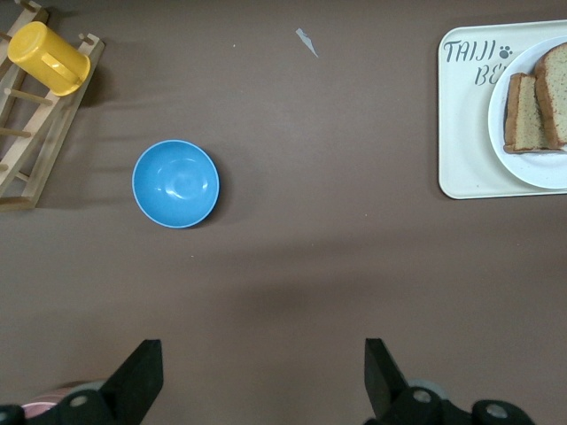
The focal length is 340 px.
the spot at pixel column 191, row 258 camera distance (millimeters) = 586
estimated 3D distance, the spot at pixel column 500, row 297 to the spot at pixel column 191, row 258 (millimeters) = 527
camera range to the spot at pixel column 229, row 186 (millimeters) = 569
the spot at pixel column 31, row 349 vs the spot at pixel column 100, row 400 depth delta (millimeters) = 511
distance from camera to the spot at pixel column 500, row 297 (millimeters) = 575
line length the spot at pixel column 31, row 349 to the spot at pixel column 229, row 186 (millimeters) = 471
measured depth of the spot at pixel column 206, row 47 (millimeters) = 544
distance the spot at pixel column 442, row 246 to the spot at pixel column 206, row 47 (millimeters) = 503
